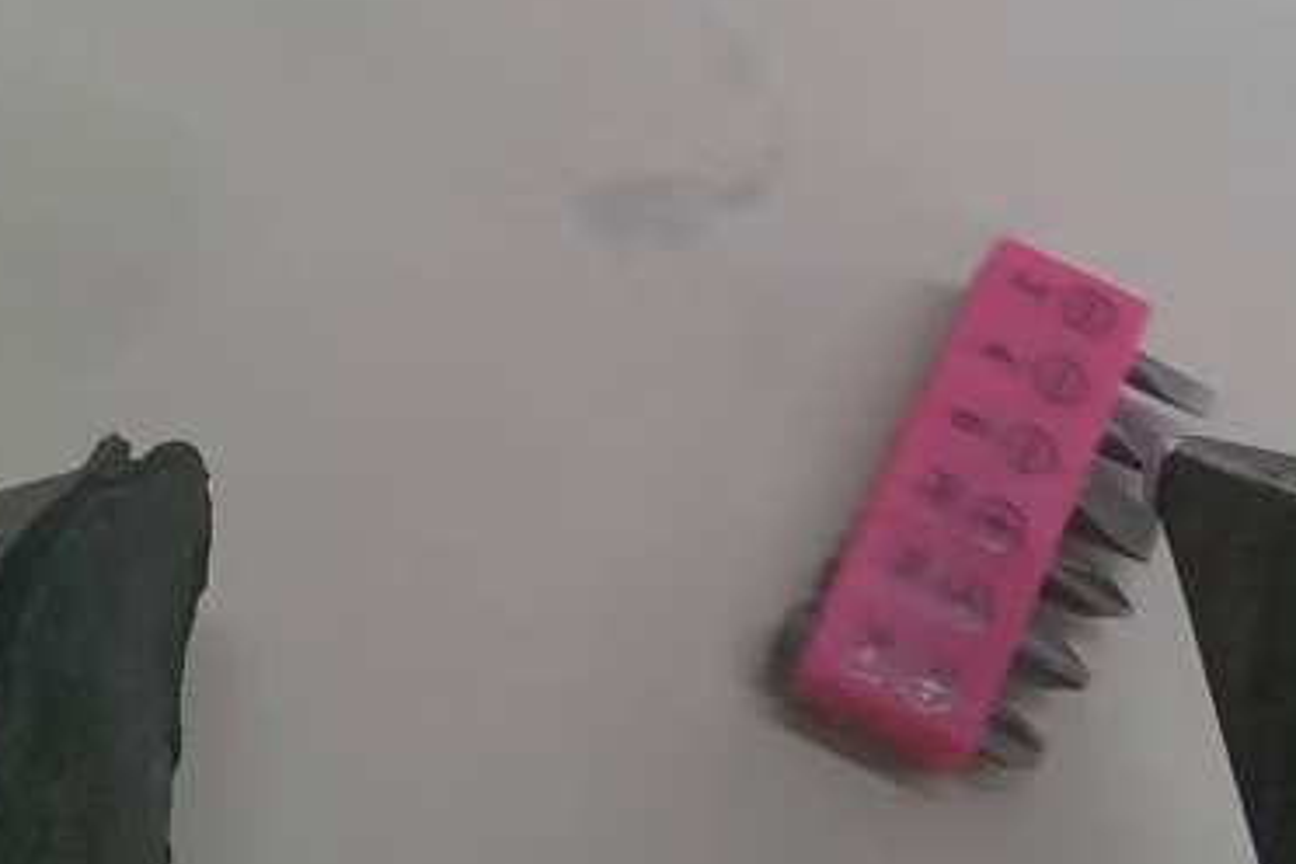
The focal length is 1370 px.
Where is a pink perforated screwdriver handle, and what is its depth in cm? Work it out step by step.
Pixel: (904, 656)
Edges: (882, 467), (1057, 544)
Span in pixels = √((1057 - 882)² + (544 - 467)²) = 191 px
Actual span ≈ 1.6 cm
Depth = focal length · actual span / span in pixels = 1370 · 1.6 / 191 = 11.5 cm
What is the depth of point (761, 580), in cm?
12.1
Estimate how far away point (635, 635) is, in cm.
11.9
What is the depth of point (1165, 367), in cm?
12.8
